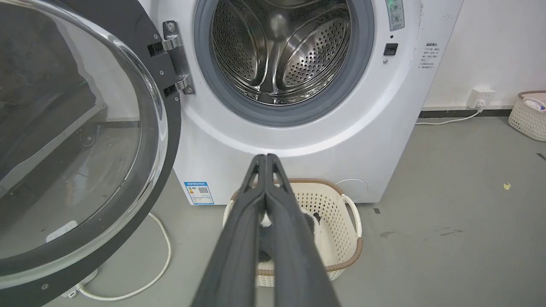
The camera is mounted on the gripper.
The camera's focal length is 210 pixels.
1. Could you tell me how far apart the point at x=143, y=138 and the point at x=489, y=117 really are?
153.0 cm
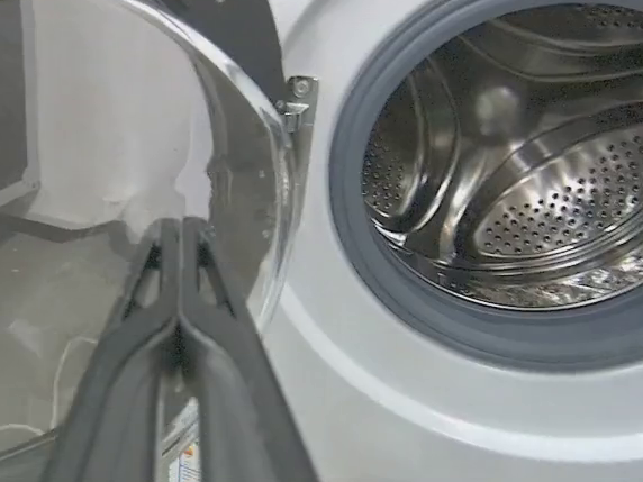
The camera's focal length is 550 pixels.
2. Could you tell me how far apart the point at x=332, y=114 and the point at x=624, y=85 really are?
43.3 cm
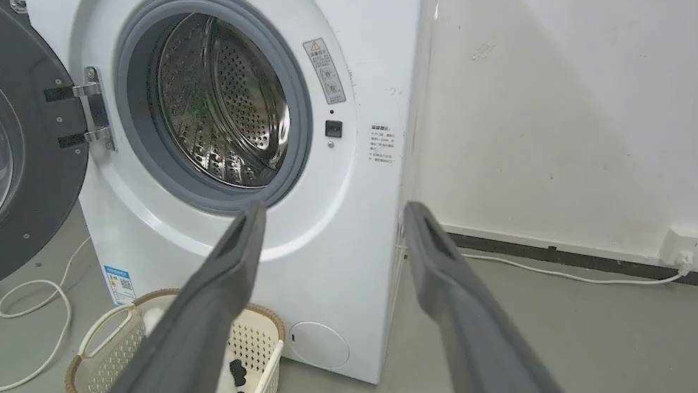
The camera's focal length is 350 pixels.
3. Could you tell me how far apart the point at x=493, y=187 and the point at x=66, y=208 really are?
95.1 cm
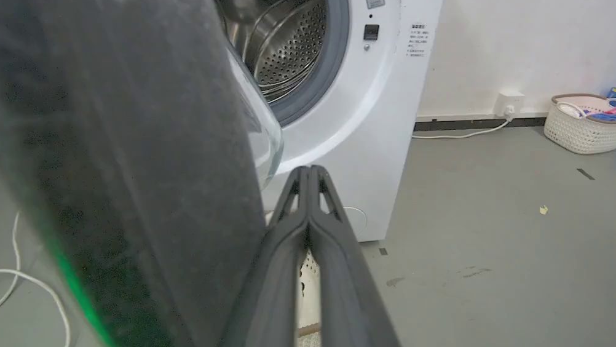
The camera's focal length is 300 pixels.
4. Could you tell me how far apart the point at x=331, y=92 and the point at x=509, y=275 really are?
57.8 cm
